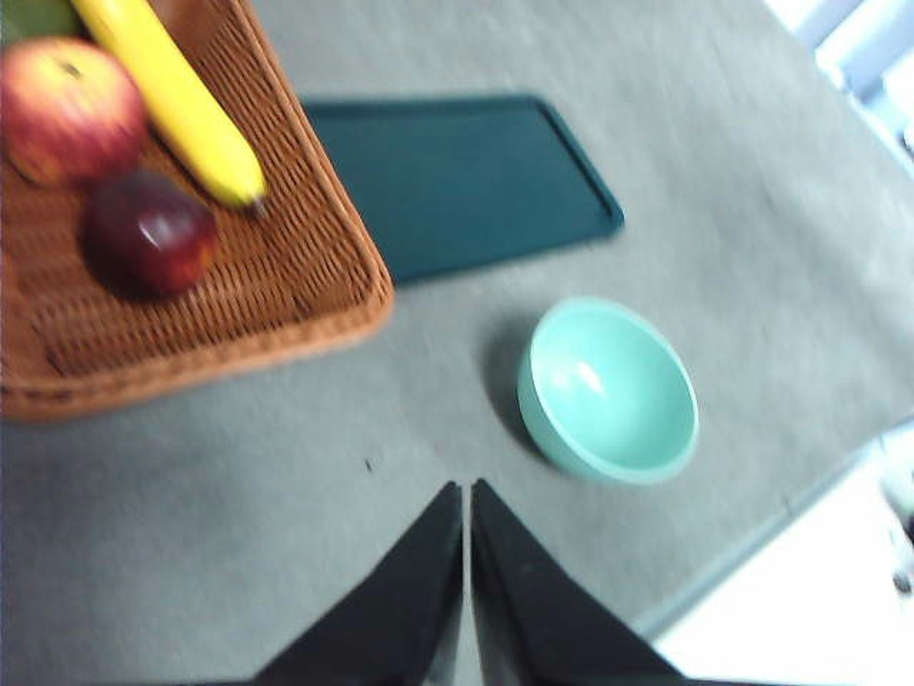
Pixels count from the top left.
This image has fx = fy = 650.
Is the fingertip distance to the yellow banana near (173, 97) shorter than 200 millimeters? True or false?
false
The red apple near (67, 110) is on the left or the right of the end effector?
left
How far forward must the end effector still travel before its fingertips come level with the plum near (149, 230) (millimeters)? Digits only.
198
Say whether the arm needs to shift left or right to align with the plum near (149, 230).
left
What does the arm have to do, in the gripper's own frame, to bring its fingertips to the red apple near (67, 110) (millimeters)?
left by 191, up by 67, forward by 223
